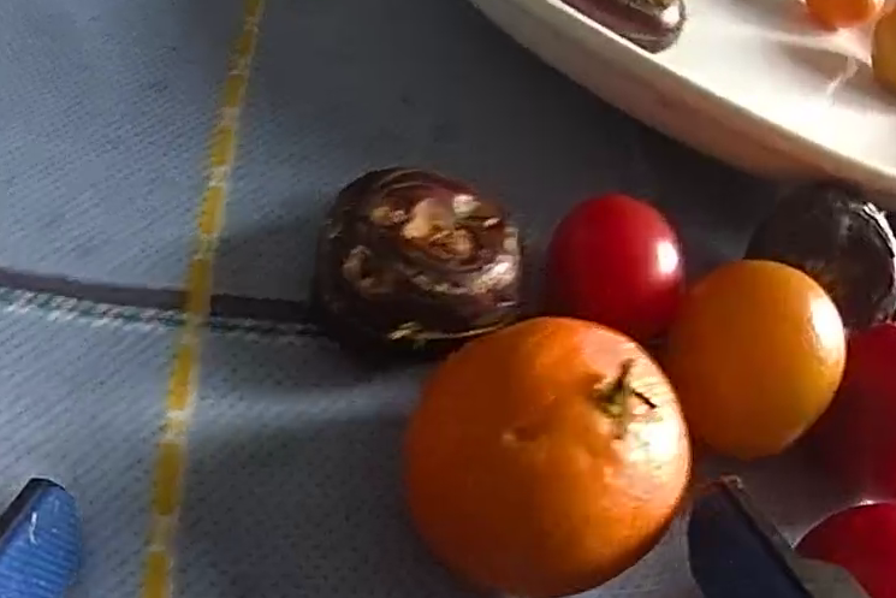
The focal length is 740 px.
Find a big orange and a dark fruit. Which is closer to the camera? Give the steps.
Big orange: at (549, 457), depth: about 9.7 cm
Dark fruit: at (823, 230), depth: about 14.5 cm
Comparison: 9.7 < 14.5
Answer: big orange
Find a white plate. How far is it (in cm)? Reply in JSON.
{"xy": [763, 88], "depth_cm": 21.1}
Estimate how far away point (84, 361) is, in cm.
13.3
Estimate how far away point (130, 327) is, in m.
0.139
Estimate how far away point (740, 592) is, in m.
0.091
